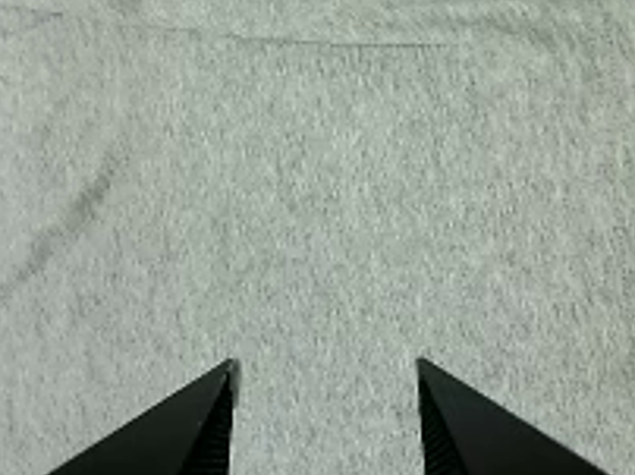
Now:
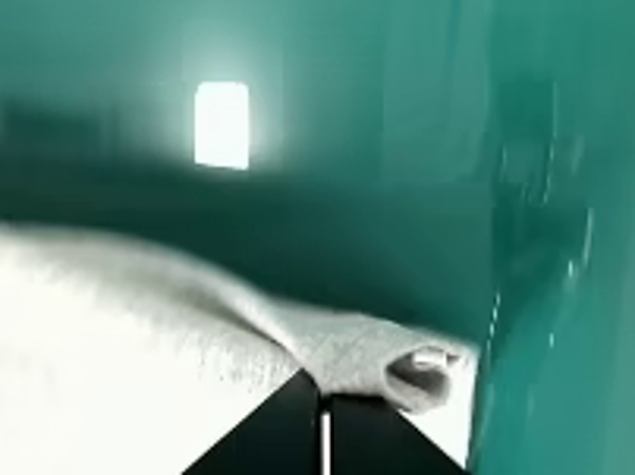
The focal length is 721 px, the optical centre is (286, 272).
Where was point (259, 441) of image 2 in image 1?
on the gripper
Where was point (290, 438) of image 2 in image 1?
on the gripper
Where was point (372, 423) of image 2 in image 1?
on the gripper
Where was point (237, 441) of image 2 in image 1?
on the gripper
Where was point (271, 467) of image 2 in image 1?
on the gripper
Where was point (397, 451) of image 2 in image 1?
on the gripper
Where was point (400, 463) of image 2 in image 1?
on the gripper
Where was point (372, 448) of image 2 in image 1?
on the gripper
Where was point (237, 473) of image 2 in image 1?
on the gripper
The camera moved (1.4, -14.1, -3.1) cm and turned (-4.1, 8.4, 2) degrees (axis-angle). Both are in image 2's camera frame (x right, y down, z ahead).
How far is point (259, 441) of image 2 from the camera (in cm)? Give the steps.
In image 1: it moves with the camera, so can't triangulate
Depth ≈ 12.1 cm
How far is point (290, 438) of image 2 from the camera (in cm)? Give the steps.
In image 1: it moves with the camera, so can't triangulate
Depth ≈ 12.3 cm
